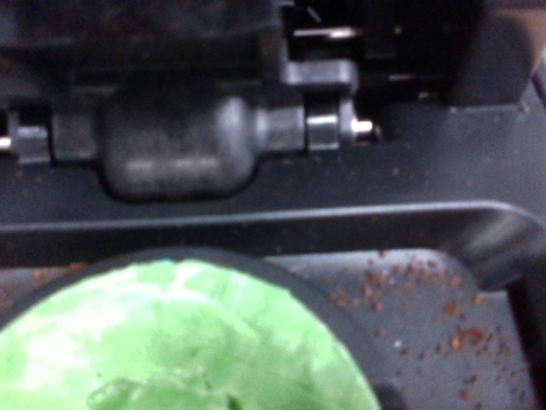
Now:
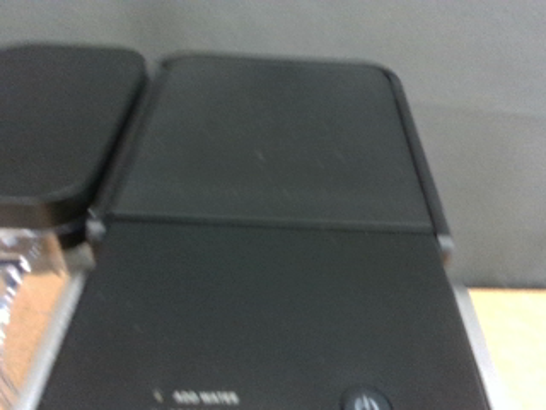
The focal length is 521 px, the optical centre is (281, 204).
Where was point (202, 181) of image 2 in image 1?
out of view
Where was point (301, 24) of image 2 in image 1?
out of view
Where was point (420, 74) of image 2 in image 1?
out of view
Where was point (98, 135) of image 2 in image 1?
out of view
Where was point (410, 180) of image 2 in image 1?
out of view
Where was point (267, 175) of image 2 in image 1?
out of view
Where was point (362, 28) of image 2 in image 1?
out of view
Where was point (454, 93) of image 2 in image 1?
out of view
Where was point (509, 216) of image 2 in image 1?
out of view
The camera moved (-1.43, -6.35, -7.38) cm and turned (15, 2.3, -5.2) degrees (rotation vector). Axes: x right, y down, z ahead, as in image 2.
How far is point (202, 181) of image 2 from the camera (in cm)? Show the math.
In image 1: out of view, so can't triangulate
Estimated depth ~ 19.1 cm
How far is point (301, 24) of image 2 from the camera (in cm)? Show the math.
In image 1: out of view, so can't triangulate
Estimated depth ~ 39.8 cm
